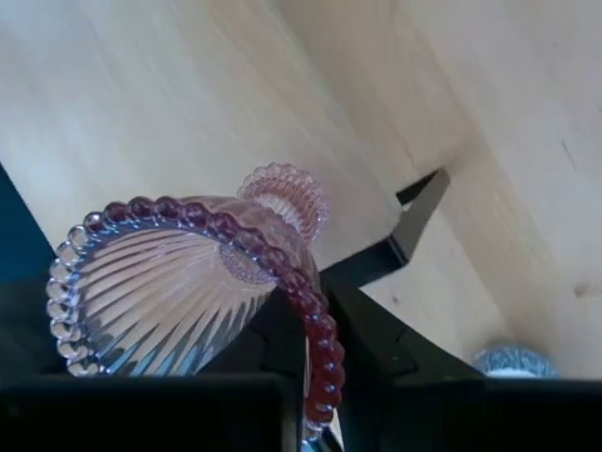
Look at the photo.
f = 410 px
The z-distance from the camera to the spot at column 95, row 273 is 11cm.
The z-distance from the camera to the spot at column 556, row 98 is 25cm.
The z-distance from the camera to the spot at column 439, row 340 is 32cm.
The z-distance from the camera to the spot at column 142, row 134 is 20cm.
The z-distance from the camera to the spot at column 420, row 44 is 27cm.
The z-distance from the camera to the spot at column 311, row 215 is 15cm.
